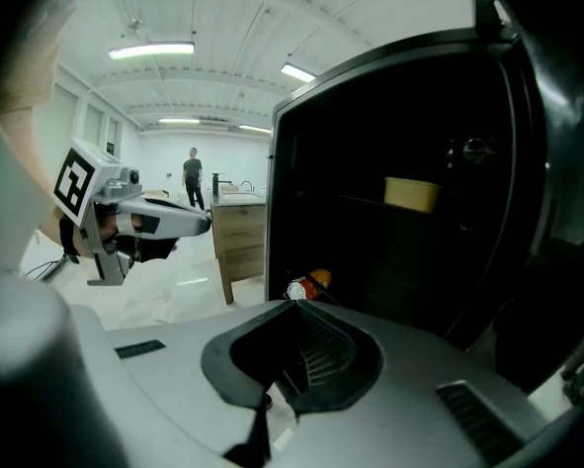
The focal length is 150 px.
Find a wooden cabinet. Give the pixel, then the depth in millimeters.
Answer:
(244,235), 977 millimeters

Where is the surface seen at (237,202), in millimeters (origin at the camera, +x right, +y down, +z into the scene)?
(-337, -193, 897)

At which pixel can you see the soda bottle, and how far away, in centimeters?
(307,286), 36.0 centimeters

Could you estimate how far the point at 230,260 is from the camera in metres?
0.986

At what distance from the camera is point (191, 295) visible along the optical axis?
112.7 cm

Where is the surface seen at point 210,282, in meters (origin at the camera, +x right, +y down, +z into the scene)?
(-0.766, 0.461, 1.317)

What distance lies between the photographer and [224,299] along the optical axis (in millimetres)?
1147

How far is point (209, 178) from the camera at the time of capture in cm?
497.7

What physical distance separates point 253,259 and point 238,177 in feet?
16.899

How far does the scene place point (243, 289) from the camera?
128.2 centimetres

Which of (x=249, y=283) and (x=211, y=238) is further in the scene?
(x=211, y=238)

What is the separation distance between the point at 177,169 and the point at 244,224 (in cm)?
567.7

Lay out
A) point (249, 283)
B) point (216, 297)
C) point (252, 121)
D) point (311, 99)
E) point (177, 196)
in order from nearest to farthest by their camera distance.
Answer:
point (311, 99) < point (216, 297) < point (249, 283) < point (252, 121) < point (177, 196)

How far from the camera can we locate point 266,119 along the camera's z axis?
4061mm

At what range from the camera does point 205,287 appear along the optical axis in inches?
48.90

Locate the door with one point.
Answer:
(566,124)

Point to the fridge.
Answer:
(379,83)

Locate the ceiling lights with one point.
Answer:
(151, 49)

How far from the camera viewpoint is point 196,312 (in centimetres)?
97.8

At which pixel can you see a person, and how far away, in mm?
[194, 178], 3398 mm

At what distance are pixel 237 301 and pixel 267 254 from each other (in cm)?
100.0

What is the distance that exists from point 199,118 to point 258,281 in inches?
203.58

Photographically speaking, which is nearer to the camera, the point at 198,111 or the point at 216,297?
the point at 216,297
